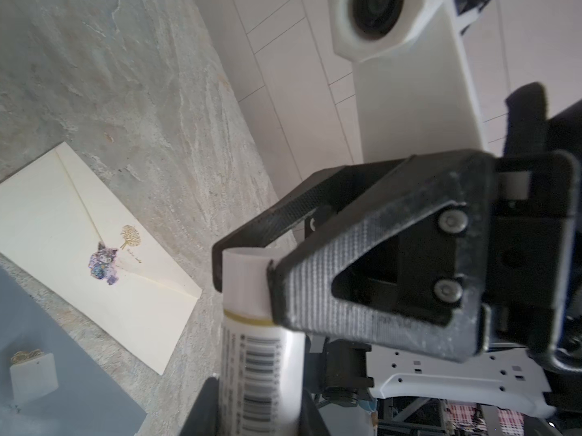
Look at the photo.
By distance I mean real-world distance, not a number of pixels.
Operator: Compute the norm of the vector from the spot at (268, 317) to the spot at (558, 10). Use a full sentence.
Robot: The actual distance between the spot at (268, 317) and the spot at (558, 10) is close to 65.3 centimetres.
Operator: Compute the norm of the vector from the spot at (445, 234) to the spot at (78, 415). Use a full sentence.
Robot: The actual distance between the spot at (445, 234) and the spot at (78, 415) is close to 28.7 centimetres.
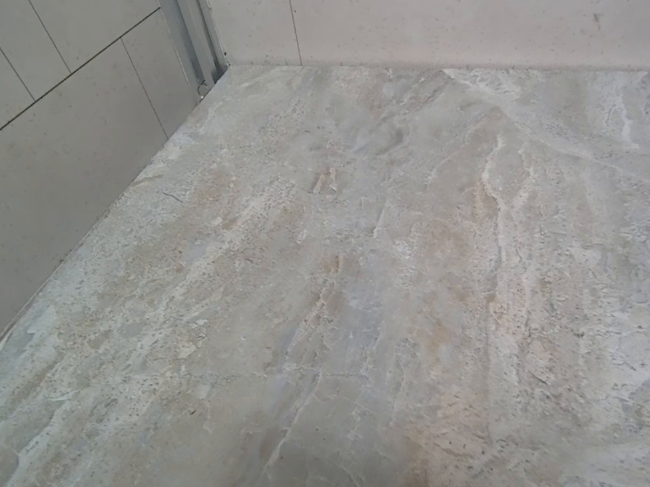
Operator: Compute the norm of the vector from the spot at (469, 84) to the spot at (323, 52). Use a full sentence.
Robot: The actual distance between the spot at (469, 84) and the spot at (323, 52) is close to 15.7 centimetres.
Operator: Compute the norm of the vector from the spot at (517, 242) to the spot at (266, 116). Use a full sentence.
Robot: The actual distance between the spot at (517, 242) and the spot at (266, 116) is close to 21.9 centimetres.
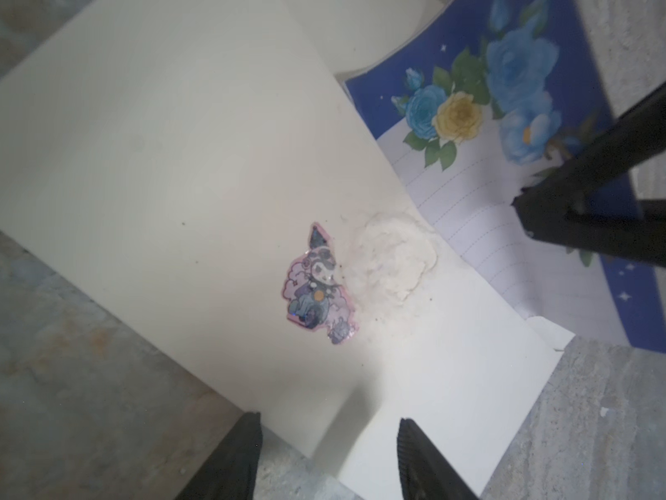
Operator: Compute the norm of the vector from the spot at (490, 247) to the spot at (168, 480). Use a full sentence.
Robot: The actual distance between the spot at (490, 247) and the spot at (168, 480) is close to 14.2 centimetres.
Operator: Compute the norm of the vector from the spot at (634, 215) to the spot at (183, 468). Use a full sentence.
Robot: The actual distance between the spot at (634, 215) and the spot at (183, 468) is close to 15.5 centimetres.
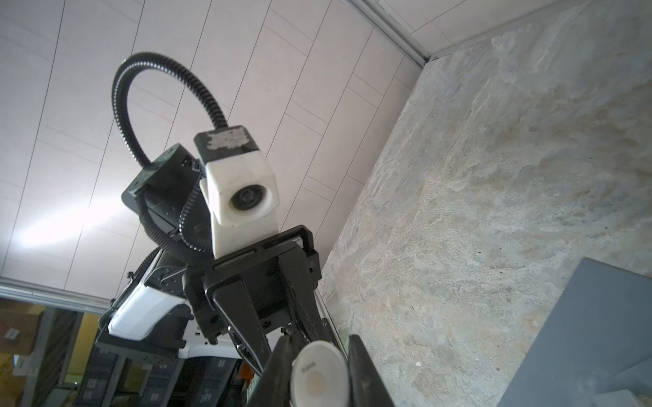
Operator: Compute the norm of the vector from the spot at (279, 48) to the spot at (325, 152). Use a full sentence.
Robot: The actual distance between the spot at (279, 48) and the spot at (325, 152) is close to 28.5 centimetres.
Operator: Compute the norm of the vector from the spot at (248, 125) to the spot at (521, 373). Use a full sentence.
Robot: The actual distance between the spot at (248, 125) and the spot at (521, 373) is close to 71.0 centimetres.
